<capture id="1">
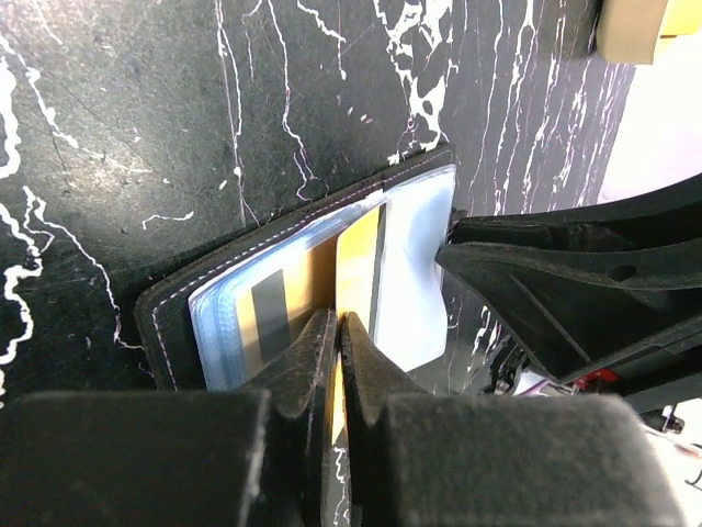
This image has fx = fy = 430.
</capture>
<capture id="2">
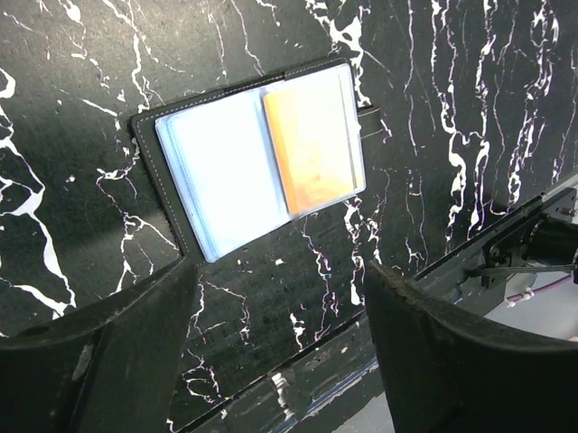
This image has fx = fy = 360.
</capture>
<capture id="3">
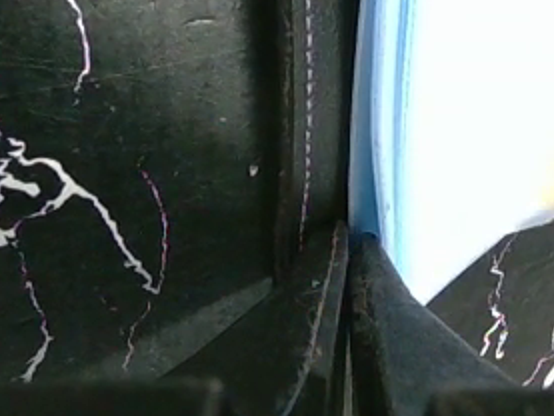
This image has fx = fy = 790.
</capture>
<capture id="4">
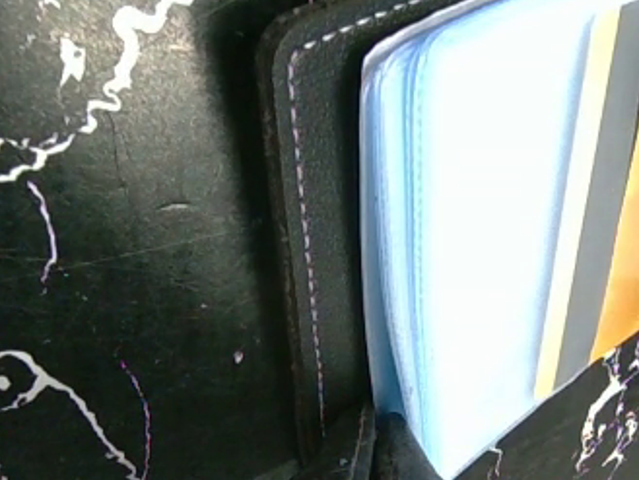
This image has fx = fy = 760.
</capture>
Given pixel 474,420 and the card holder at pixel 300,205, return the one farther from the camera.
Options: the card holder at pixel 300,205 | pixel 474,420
pixel 474,420
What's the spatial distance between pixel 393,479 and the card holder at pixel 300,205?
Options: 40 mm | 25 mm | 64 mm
40 mm
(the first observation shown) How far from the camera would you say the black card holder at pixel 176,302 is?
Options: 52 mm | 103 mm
103 mm
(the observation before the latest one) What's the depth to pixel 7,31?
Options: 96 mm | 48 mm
96 mm
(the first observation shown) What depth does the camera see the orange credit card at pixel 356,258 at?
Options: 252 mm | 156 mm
156 mm
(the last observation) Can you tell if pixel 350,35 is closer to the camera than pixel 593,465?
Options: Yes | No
Yes
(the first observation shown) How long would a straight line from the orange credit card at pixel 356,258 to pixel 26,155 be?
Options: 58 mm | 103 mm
103 mm
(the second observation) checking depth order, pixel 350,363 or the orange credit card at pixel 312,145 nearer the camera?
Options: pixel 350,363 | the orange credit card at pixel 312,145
the orange credit card at pixel 312,145
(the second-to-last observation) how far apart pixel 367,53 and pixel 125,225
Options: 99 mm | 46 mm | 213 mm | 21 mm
46 mm
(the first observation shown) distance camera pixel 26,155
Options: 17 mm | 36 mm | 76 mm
76 mm
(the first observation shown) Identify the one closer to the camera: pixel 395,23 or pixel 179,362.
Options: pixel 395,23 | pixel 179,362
pixel 179,362
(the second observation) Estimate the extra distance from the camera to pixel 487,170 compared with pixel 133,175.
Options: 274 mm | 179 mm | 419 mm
179 mm
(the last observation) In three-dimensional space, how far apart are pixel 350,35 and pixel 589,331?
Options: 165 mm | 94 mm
94 mm
